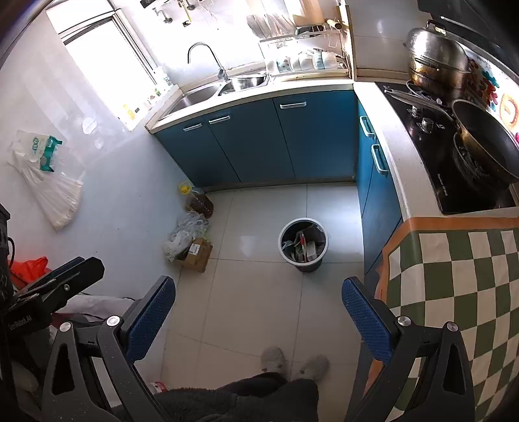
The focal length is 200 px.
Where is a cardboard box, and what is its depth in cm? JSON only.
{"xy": [195, 257], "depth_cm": 124.4}
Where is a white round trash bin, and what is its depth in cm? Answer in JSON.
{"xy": [316, 233], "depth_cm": 100.6}
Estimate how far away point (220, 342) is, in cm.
101.8
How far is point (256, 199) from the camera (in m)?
1.49
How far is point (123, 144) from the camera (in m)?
0.91
